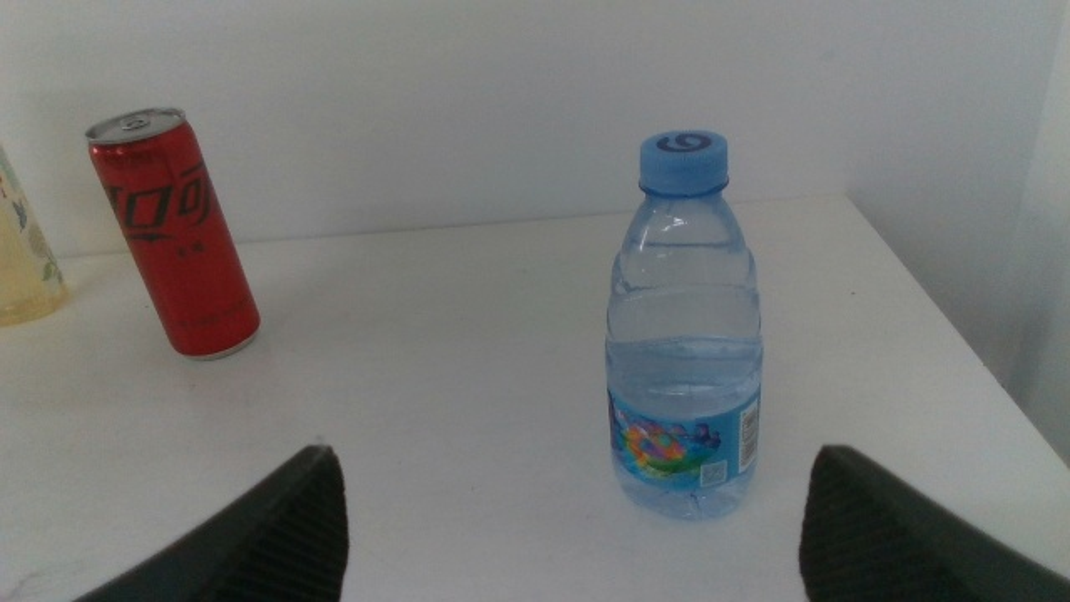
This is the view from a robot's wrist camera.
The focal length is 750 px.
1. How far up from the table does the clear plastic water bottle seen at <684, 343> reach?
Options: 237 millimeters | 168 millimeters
168 millimeters
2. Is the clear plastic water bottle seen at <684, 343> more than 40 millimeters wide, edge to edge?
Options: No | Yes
Yes
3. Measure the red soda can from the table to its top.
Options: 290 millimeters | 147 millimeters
147 millimeters
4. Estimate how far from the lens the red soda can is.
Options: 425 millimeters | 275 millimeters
425 millimeters
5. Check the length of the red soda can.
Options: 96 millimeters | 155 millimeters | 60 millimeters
155 millimeters
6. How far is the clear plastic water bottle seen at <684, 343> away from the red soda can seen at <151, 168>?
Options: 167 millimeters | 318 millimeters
318 millimeters
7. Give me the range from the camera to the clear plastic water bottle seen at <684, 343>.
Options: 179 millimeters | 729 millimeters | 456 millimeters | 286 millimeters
286 millimeters
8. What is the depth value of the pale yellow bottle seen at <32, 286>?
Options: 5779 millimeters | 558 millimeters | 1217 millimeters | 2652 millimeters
558 millimeters
